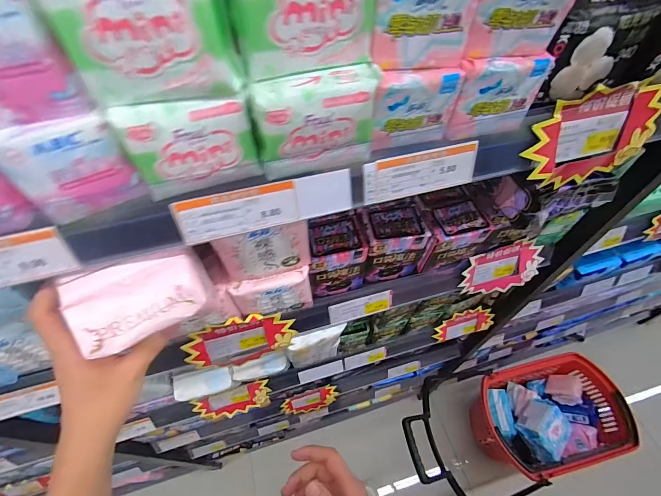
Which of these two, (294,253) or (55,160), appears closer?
(55,160)

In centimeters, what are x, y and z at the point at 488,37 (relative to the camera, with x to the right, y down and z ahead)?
(11.6, -15.5, 24.1)

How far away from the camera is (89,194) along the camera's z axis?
232 mm

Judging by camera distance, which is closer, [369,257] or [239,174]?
[239,174]

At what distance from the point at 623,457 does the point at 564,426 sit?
0.736 feet

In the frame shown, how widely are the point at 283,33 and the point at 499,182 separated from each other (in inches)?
12.41

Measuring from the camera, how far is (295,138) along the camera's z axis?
23.4 centimetres

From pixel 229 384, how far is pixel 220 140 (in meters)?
0.480

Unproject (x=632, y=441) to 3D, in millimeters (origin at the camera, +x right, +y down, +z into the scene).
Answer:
(1082, 694, 1173)

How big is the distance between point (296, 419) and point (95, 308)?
0.993m

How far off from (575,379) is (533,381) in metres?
0.150

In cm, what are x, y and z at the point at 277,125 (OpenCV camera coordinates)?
(-3.5, -8.2, 22.0)

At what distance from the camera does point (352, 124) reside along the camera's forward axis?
239 mm

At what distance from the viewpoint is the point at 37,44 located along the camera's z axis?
0.175 meters

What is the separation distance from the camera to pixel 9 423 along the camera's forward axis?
44.7 centimetres

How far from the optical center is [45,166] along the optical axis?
20.7 centimetres

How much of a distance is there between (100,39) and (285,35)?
0.099 metres

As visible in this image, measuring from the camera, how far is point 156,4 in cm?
16.8

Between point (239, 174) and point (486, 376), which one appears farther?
point (486, 376)

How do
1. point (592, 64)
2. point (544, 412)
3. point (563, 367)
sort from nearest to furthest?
point (592, 64), point (544, 412), point (563, 367)

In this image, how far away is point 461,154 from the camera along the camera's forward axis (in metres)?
0.292

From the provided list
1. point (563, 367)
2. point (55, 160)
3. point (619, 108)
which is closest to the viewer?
point (55, 160)

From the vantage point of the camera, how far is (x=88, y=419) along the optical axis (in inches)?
11.07
